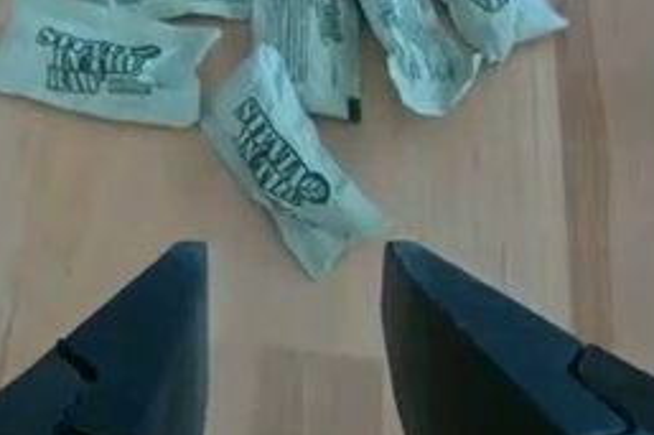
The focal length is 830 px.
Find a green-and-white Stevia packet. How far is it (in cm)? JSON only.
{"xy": [90, 59], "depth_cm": 21.4}
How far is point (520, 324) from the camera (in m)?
0.08
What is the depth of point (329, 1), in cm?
21.7
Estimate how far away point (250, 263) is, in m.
0.20
